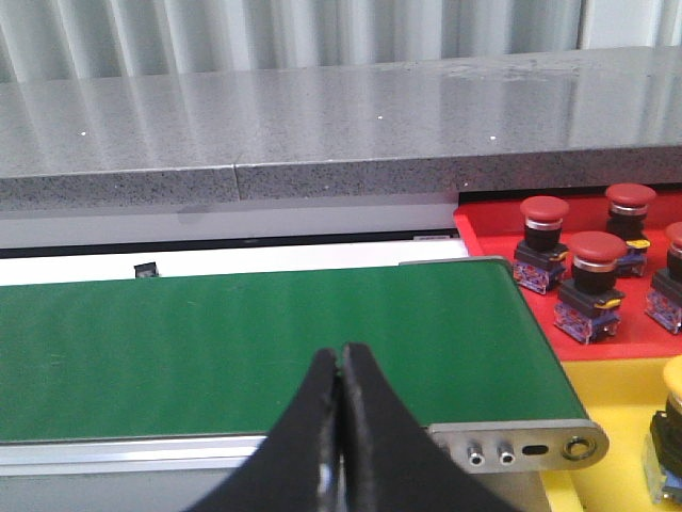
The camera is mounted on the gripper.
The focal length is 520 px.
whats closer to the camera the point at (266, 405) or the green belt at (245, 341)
point at (266, 405)
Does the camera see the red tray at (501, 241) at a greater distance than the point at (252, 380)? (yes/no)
Yes.
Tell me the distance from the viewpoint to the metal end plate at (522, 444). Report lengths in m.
0.24
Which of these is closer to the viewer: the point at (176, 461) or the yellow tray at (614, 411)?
point at (176, 461)
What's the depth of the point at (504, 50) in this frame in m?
0.96
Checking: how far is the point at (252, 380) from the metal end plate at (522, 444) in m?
0.14
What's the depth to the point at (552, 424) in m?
0.24
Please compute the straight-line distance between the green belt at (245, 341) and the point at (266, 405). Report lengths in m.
0.06
